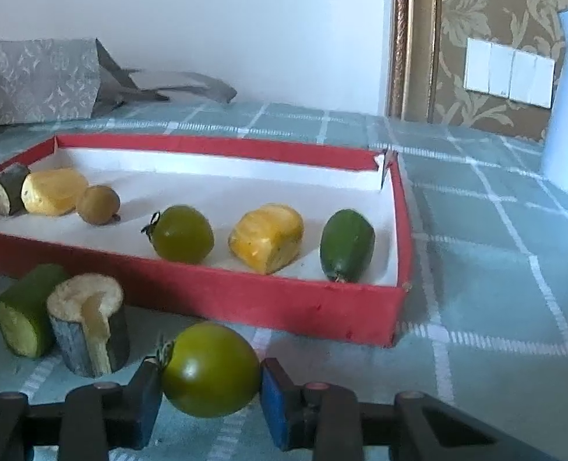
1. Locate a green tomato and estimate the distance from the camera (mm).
(210, 368), 117 millimetres
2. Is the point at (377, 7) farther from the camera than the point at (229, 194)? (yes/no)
yes
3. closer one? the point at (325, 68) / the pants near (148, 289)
not in frame
